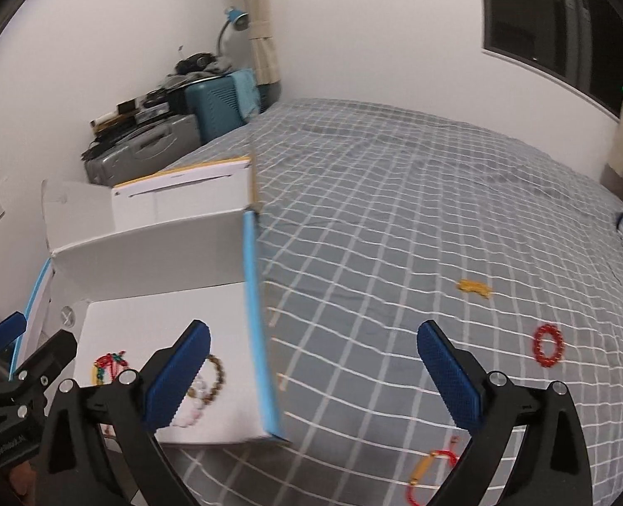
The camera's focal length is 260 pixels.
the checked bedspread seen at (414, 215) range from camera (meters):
0.496
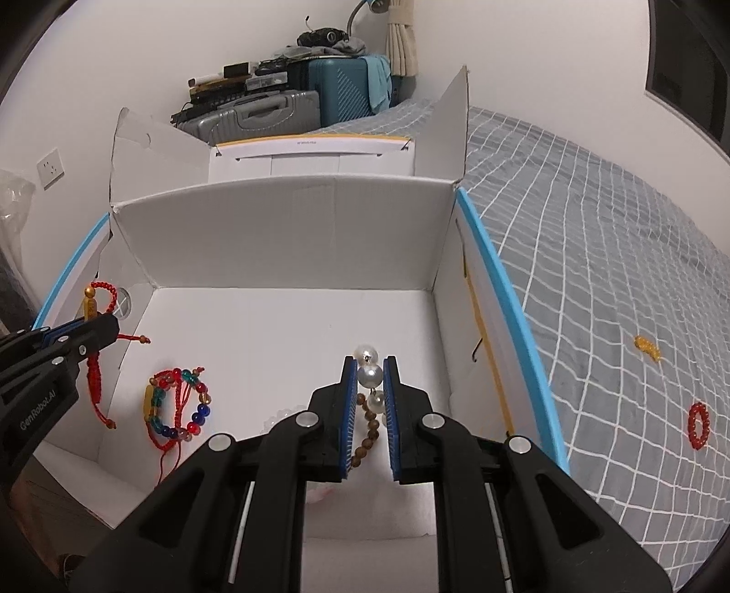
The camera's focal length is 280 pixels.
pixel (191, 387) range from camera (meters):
0.196
